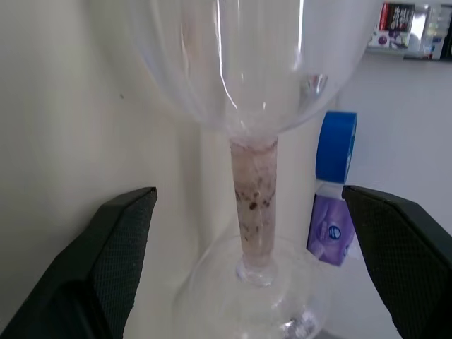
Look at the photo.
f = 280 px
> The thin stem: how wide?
Roughly 1.4 cm.
